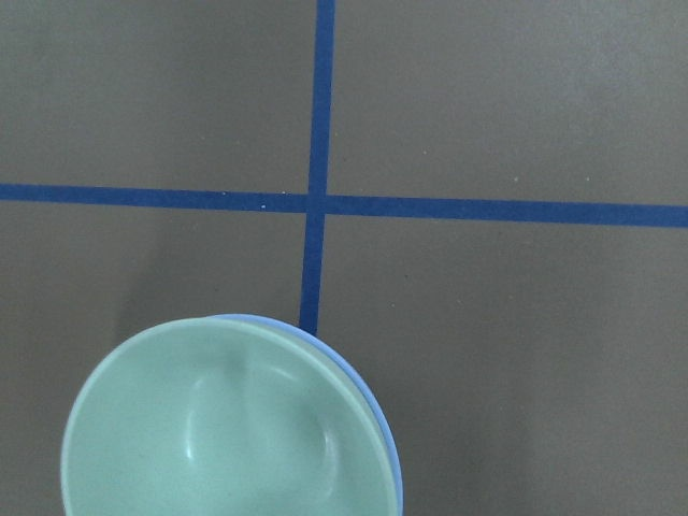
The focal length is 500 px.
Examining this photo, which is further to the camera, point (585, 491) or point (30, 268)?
point (30, 268)

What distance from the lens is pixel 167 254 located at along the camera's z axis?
0.903 feet

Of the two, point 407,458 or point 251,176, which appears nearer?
point 407,458

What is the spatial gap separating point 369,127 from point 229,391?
151mm

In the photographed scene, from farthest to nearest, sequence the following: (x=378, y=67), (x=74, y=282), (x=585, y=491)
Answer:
(x=74, y=282) > (x=378, y=67) > (x=585, y=491)

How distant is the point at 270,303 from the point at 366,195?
0.249ft

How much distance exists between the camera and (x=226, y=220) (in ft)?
0.886

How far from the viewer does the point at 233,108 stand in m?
0.274

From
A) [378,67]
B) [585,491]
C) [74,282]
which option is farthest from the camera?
[74,282]

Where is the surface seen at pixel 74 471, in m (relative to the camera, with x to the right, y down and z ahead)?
(-0.113, 0.090, 0.207)

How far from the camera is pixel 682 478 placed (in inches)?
8.67

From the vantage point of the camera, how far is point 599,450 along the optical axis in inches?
8.96

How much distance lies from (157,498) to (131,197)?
0.159 metres

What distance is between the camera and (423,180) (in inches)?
9.91

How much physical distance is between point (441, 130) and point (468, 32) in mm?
52

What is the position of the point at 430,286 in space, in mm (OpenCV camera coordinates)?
(43, 15, 247)

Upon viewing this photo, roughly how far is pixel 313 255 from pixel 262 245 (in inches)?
1.12

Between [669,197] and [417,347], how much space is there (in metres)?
0.137

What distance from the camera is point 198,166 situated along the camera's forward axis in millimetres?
276

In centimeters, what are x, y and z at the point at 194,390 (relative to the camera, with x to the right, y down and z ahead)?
(-7.2, 6.5, 23.9)

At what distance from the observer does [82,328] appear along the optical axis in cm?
28.1

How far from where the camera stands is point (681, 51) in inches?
9.17

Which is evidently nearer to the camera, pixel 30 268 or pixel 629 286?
pixel 629 286
